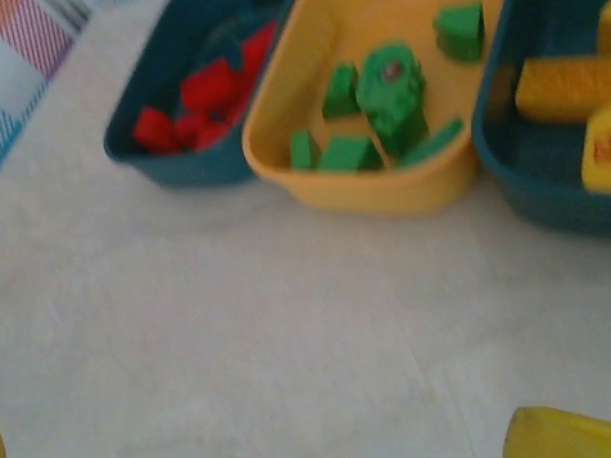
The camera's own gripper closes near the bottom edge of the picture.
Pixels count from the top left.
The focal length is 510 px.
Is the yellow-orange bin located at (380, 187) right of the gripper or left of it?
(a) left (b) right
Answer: b
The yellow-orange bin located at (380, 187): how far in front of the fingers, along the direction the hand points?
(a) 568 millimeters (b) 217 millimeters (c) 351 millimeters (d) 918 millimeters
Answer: b
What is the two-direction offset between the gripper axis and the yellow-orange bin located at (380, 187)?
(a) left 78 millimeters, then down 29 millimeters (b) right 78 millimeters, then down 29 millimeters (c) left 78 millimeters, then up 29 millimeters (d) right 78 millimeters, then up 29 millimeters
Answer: b
